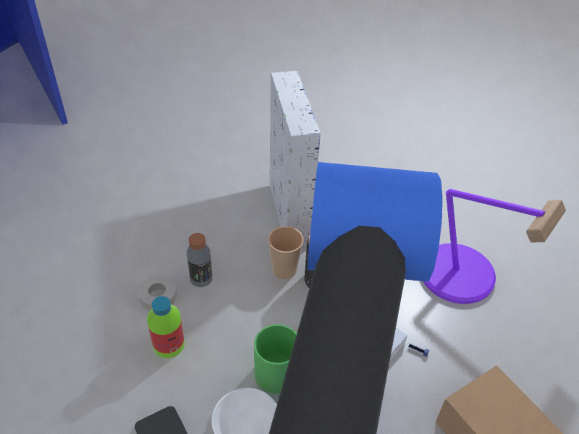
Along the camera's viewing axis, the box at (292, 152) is 109.4 centimeters out.
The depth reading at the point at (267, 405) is 101.4 centimeters.
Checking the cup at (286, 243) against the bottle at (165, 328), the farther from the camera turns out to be the cup.
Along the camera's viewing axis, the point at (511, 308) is 119.1 centimeters out.
